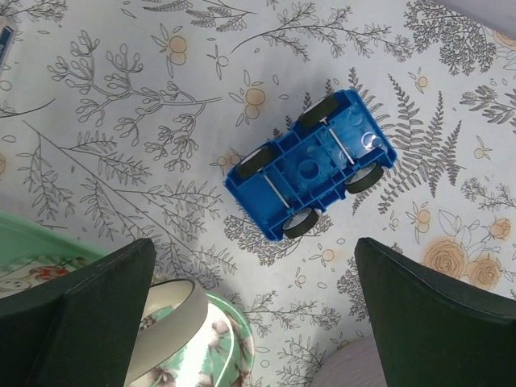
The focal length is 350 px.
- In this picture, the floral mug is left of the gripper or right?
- Left.
